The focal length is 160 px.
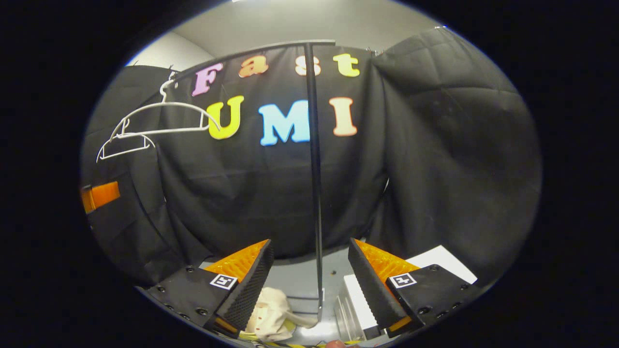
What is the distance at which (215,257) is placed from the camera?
3.326 ft

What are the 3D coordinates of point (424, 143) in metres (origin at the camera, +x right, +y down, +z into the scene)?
(0.531, -0.180, 0.566)

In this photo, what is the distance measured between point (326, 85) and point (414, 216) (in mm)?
999

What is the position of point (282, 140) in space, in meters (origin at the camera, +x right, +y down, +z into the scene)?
(-0.170, -0.246, 0.882)

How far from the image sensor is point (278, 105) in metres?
0.82

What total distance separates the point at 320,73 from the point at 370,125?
501mm

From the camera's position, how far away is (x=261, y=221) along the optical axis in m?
1.01

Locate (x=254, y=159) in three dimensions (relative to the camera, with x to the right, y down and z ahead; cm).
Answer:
(-34.4, -12.4, 89.7)

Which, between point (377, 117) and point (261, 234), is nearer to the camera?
point (377, 117)

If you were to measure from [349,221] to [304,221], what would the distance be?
0.37 meters

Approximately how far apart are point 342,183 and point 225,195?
78.2cm

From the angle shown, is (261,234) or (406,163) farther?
(261,234)

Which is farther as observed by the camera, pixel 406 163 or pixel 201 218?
pixel 201 218

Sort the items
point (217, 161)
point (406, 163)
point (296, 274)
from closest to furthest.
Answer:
point (406, 163), point (217, 161), point (296, 274)

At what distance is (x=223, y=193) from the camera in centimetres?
89.4

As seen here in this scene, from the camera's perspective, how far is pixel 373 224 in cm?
115.9

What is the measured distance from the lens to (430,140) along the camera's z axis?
20.64 inches

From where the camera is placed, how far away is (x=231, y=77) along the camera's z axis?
2.434ft

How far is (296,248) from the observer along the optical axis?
3.788 feet

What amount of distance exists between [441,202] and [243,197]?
1110 mm

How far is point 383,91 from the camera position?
29.63 inches

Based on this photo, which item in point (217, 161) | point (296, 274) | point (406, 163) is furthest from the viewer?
point (296, 274)

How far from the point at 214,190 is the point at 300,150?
0.64m
